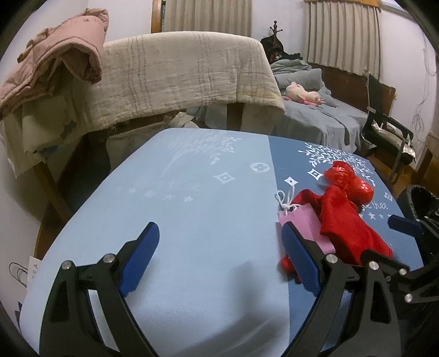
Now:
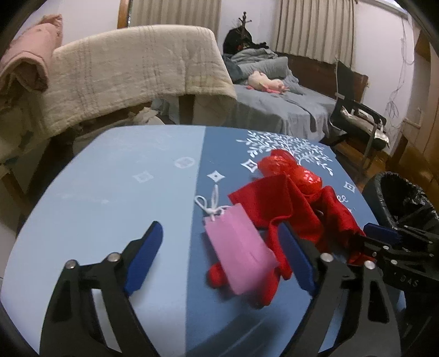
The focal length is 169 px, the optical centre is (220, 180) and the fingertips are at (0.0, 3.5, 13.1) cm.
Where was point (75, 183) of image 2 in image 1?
[143, 180]
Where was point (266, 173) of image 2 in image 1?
[332, 181]
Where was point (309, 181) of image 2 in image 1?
[366, 190]
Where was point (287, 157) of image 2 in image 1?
[347, 168]
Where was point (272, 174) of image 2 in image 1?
[337, 182]
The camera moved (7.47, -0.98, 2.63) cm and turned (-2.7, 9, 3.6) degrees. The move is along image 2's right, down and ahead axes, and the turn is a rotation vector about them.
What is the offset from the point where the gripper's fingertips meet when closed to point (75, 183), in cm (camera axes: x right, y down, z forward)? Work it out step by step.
Same point in image 1: (143, 180)
Lens distortion: too large to triangulate
Depth ≈ 19.7 cm
Right of the camera ≈ -23.4 cm
Down from the camera ≈ 0.5 cm
From the fingertips = (right, down, depth) - fingertips = (-23.4, 0.5, 19.7) - (0.0, 3.5, 13.1) = (-23.4, -3.0, 6.6) cm
Between the fingers? no
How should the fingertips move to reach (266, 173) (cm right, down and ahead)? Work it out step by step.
Same point in image 1: (332, 181)
Lens distortion: too large to triangulate
Depth ≈ 21.5 cm
Right of the camera = (x - centre x) * depth / focal length = (266 - 220) * 21.5 / 169 = 5.9 cm
Down from the camera = (y - centre y) * depth / focal length = (173 - 180) * 21.5 / 169 = -0.9 cm
From the fingertips = (right, down, depth) - fingertips = (5.9, -0.9, 21.5) - (0.0, 3.5, 13.1) = (5.9, -4.4, 8.4) cm
Between the fingers? no
